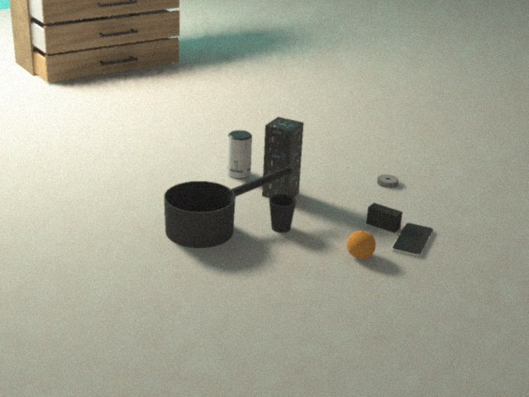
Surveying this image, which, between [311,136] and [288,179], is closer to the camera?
[288,179]

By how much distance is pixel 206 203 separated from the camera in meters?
2.060

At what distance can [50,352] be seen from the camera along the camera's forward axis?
155.8 centimetres

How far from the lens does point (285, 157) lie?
2106 mm

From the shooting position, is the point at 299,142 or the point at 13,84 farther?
the point at 13,84

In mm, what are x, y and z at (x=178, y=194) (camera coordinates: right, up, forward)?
(-210, 9, 2026)

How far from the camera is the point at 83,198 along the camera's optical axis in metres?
2.136

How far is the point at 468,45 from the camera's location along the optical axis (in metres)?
3.586

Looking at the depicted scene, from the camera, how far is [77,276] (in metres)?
1.799

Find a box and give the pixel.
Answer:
(283, 155)

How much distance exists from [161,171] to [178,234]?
1.363ft

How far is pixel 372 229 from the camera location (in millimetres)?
2049

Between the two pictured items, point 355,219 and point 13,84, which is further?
point 13,84

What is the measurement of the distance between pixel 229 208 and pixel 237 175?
353 mm

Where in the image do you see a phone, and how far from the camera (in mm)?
(412, 240), 1991 mm

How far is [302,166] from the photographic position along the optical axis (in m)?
2.371

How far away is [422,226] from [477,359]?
0.523 m

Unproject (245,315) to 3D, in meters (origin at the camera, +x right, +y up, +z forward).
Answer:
(-0.040, -0.240, 1.694)

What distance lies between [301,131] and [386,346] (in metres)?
0.700
